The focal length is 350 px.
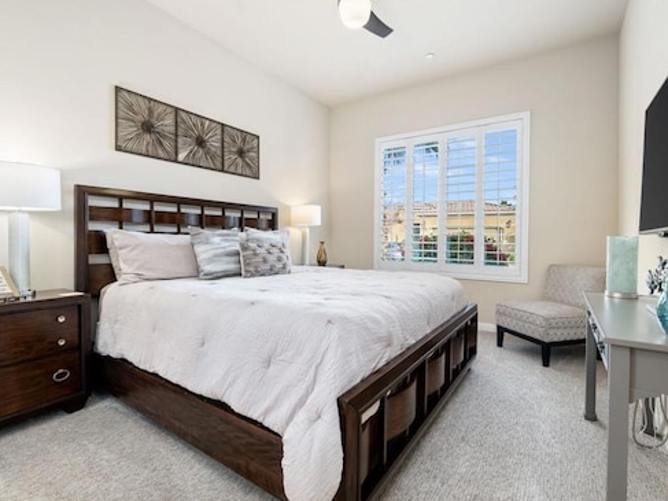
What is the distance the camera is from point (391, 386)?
4.91 ft

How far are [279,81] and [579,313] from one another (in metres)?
4.13

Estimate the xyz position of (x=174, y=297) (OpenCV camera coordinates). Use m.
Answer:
(-0.91, 0.26, 2.00)

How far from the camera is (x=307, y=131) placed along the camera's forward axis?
4.85m

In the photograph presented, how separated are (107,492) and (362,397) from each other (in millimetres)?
1214

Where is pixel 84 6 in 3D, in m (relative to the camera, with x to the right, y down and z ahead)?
(-1.88, -1.84, 2.59)

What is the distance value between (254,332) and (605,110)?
3.96 m

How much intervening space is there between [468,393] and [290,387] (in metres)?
1.65

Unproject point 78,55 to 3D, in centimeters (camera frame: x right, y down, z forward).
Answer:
(-191, -146, 258)

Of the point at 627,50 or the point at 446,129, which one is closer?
the point at 627,50

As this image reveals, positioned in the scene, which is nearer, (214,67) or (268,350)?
(268,350)

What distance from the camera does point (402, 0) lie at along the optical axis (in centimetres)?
286

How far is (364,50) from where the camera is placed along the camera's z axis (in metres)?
3.62

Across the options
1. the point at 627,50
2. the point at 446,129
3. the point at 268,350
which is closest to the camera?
the point at 268,350

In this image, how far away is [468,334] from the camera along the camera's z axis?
274 centimetres

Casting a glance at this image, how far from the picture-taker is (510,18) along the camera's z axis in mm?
3075

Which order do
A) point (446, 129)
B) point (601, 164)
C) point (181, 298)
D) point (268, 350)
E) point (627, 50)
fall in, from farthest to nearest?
point (446, 129), point (601, 164), point (627, 50), point (181, 298), point (268, 350)

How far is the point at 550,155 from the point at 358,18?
269cm

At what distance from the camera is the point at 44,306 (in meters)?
2.08

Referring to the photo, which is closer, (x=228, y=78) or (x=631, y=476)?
(x=631, y=476)

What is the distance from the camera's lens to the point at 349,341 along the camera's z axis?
1.37 m

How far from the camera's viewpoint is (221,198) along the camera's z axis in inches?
145

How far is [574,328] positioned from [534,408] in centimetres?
112
